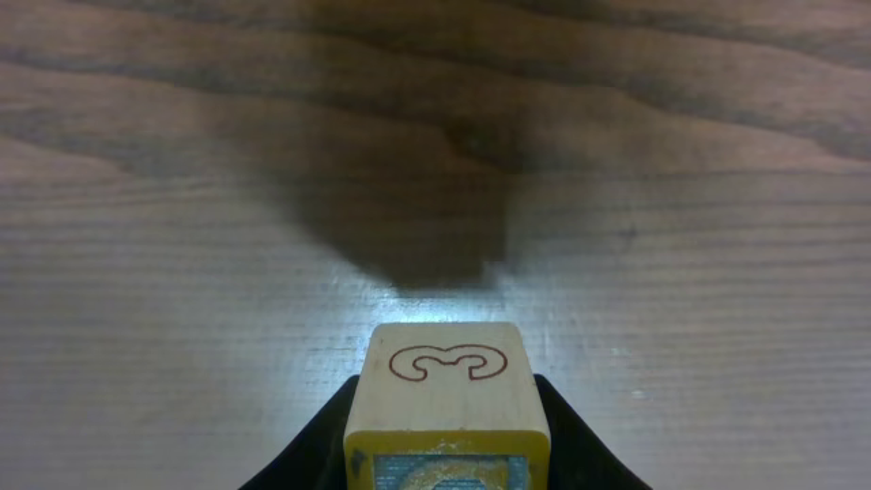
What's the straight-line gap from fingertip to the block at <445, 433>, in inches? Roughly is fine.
Around 1 in.
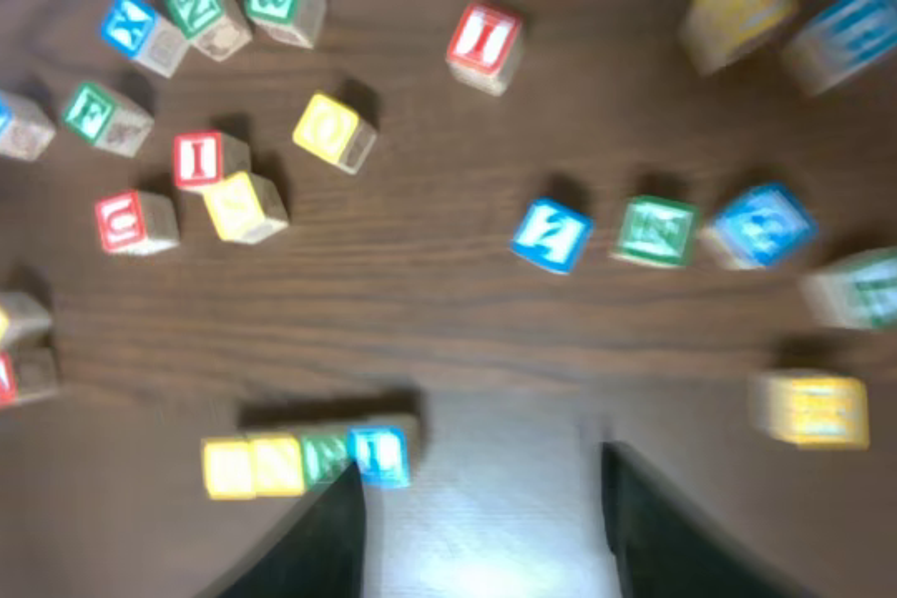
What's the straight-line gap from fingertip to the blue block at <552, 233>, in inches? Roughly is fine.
Around 8 in.
